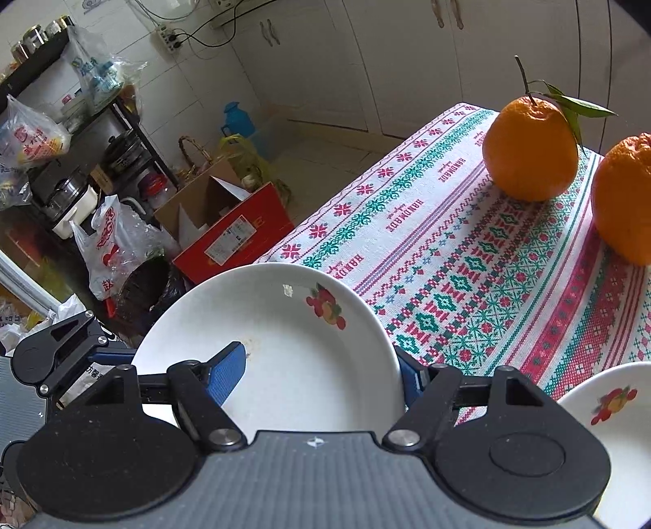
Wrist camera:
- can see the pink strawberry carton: False
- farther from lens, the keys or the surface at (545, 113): Keys not found
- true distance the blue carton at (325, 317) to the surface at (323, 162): No blue carton visible
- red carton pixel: (227, 232)
